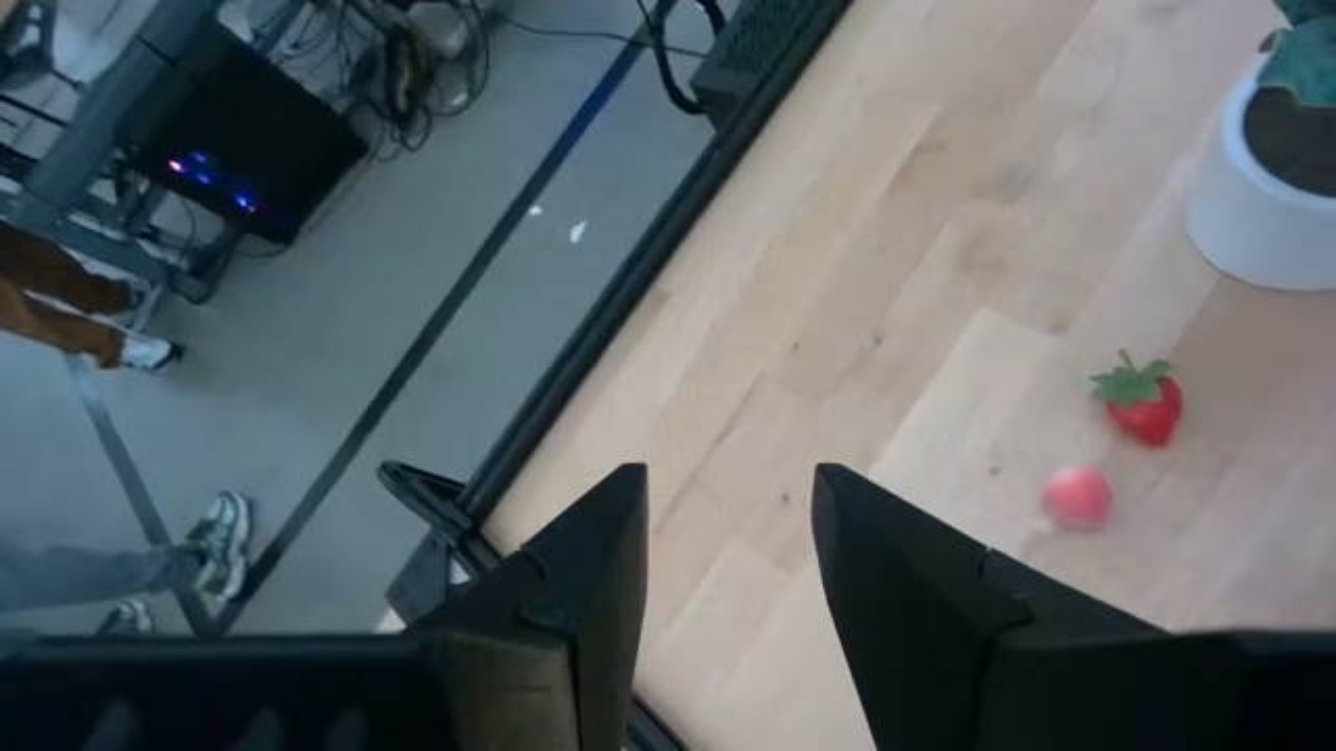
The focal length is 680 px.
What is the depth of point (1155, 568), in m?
0.325
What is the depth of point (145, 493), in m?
2.128
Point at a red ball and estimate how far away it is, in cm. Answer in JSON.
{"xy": [1078, 493], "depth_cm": 32.6}
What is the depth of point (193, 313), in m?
2.328
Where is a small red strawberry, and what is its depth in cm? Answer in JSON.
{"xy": [1138, 393], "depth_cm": 32.6}
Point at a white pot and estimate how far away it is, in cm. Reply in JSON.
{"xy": [1259, 222], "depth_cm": 31.0}
